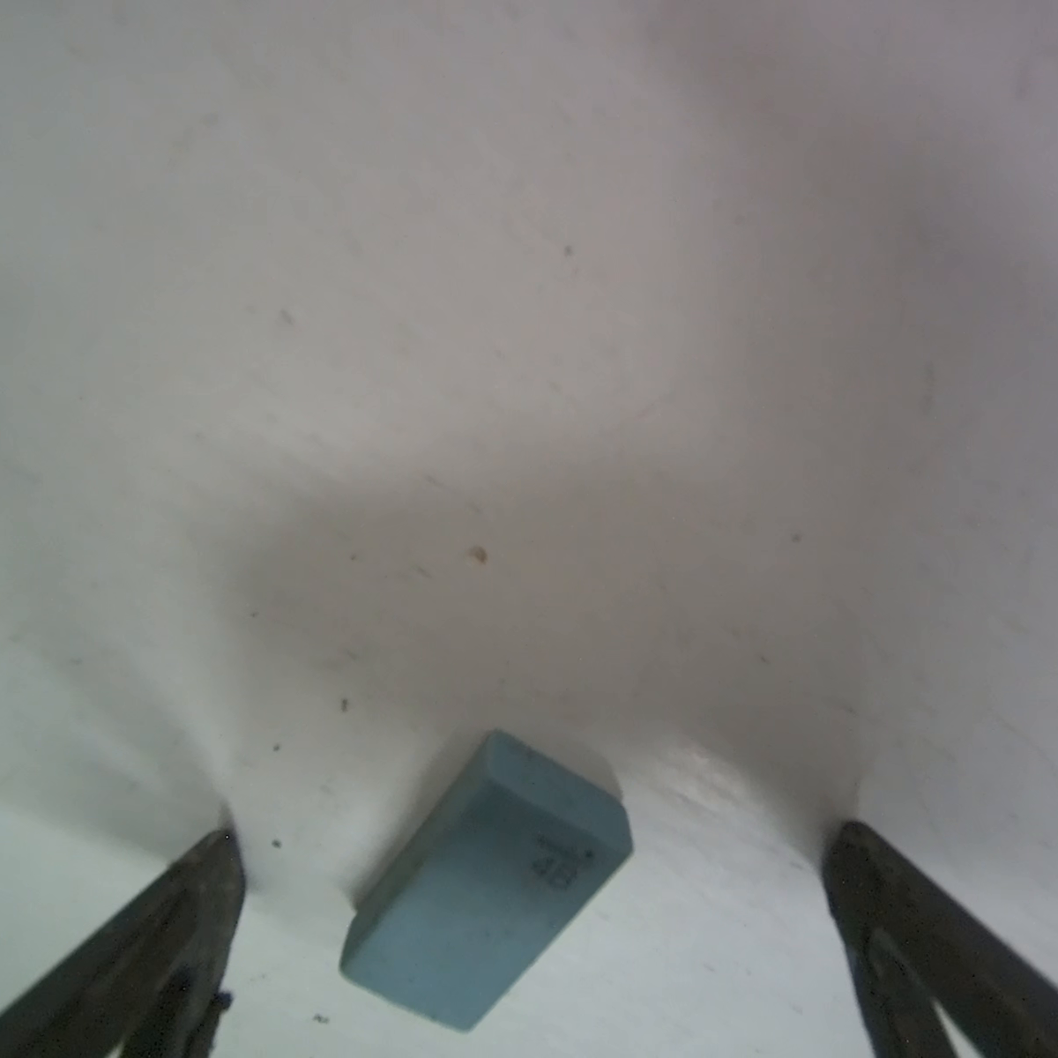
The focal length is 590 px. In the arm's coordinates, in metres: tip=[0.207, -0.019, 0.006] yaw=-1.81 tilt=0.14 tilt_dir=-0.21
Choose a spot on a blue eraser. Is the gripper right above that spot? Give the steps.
Blue eraser: at (491, 878)
Going straight down, the gripper lands at: (541, 856)
Error right in the image ≈ -0.008 m
Error up in the image ≈ 0.006 m (measured in the arm's xy plane; from this camera angle, the point appears below the landing spot)
Image right, in the arm's axes = (cos(yaw), sin(yaw)) = (cos(-1.81), sin(-1.81)) = (-0.237, -0.972)
Image up, in the arm's axes = (-sin(yaw), cos(yaw)) = (0.972, -0.237)
Move = error right · image right + error up · image up = -0.008 · (-0.237, -0.972) + 0.006 · (0.972, -0.237) = (0.008, 0.006) m
New position = tip + move = (0.207, -0.019) + (0.008, 0.006) = (0.215, -0.013) m
Length of the move = √(0.008² + 0.006²) = 0.010 m
Lined up (within 0.02 m)? 0.010 < 0.02, so yes
